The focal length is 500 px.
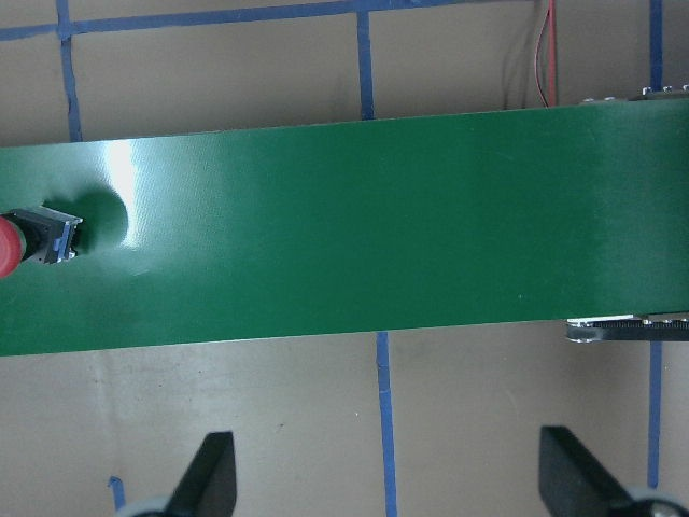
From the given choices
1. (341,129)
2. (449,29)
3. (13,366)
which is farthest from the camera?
(13,366)

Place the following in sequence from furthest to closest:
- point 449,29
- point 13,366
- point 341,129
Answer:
point 13,366 → point 449,29 → point 341,129

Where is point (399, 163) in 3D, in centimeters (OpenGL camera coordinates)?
(3.7, 6.6, -34.5)

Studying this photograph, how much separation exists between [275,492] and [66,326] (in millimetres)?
233

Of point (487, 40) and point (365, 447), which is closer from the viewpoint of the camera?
point (487, 40)

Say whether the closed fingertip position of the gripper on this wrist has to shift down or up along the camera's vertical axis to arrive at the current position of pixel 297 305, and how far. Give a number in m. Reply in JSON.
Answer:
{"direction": "up", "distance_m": 0.024}

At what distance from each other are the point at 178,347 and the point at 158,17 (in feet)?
0.90

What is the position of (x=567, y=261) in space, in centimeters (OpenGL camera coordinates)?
(15.6, -0.2, -35.4)

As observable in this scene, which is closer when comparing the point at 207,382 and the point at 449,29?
the point at 449,29

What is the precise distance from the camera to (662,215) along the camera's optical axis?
351mm

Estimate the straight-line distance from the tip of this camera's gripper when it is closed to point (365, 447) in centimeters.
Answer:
31.0

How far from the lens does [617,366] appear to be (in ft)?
1.44

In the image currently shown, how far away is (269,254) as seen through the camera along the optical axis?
1.164 feet

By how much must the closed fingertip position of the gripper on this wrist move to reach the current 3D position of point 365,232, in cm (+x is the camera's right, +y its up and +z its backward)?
(0.1, 7.6, -19.2)

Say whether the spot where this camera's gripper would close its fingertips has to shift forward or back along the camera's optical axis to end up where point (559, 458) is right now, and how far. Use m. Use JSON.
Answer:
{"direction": "back", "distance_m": 0.029}

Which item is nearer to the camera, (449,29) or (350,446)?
(449,29)

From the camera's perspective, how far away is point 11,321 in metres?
0.36

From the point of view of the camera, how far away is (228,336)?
14.24 inches

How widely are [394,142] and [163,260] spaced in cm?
18.2

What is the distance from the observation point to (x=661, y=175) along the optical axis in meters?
0.35

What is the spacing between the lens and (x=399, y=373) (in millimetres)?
440

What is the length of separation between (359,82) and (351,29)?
0.136 ft

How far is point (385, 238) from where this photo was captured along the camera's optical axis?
1.155ft

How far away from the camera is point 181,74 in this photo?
1.337ft

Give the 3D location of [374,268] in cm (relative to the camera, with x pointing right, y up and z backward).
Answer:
(1.9, -0.7, -35.5)

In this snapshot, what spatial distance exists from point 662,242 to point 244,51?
1.140 feet

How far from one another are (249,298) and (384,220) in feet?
0.37
